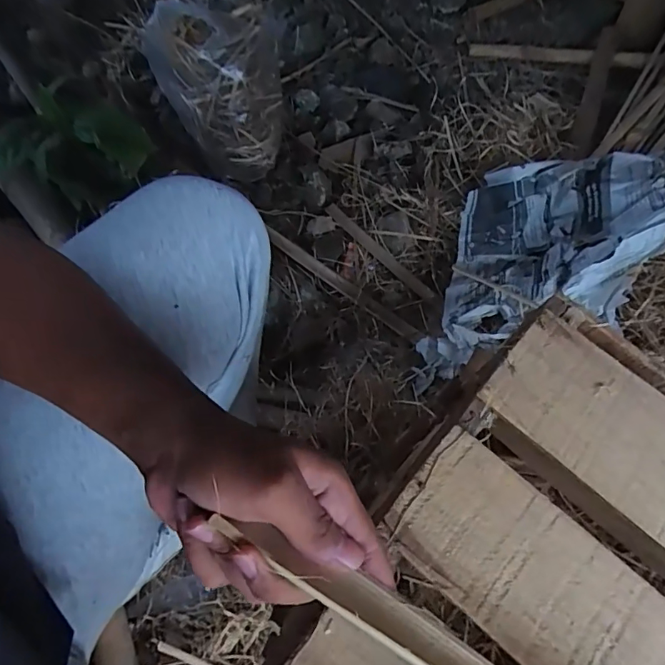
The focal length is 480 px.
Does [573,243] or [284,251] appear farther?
[284,251]

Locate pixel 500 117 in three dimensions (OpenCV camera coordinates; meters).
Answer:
(0.341, -0.436, 0.960)

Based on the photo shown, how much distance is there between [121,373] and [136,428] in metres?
0.043

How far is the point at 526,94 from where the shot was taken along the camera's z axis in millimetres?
1114

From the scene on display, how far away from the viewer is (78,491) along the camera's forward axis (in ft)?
1.205

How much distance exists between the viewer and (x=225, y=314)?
0.389 meters

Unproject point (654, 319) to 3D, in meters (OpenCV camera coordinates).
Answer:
(0.519, -0.021, 0.760)

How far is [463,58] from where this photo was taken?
1192mm

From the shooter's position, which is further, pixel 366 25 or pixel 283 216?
pixel 366 25

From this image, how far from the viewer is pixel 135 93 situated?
1.121 m

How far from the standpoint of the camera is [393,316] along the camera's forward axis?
2.804 ft

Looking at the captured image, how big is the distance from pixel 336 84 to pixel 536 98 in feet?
1.579

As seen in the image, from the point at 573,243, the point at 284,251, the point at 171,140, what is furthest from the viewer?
the point at 171,140

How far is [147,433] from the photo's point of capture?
0.269 m

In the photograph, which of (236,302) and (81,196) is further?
(81,196)

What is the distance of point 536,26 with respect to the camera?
1.204 metres

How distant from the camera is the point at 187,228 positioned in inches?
14.76

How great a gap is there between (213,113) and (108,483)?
2.419 feet

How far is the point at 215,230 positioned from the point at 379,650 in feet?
1.024

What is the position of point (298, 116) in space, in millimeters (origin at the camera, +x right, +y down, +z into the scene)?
(-80, -510, 1130)

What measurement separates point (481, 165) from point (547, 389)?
2.358 ft

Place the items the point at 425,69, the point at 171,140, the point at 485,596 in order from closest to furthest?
the point at 485,596
the point at 171,140
the point at 425,69

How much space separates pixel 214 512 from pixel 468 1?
1.480 m
